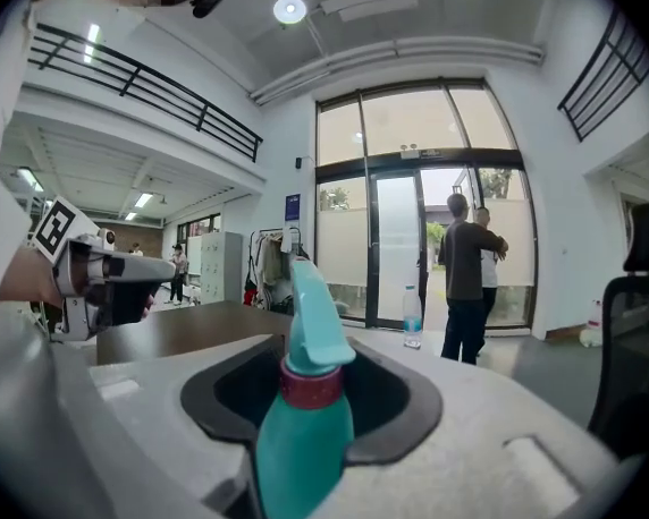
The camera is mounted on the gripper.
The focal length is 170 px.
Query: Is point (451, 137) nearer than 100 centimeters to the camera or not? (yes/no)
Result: No
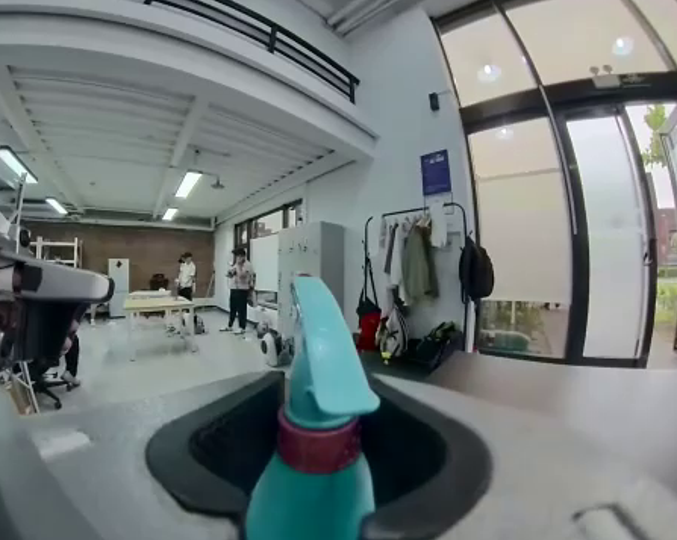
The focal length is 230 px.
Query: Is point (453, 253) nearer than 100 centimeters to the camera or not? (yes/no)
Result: No
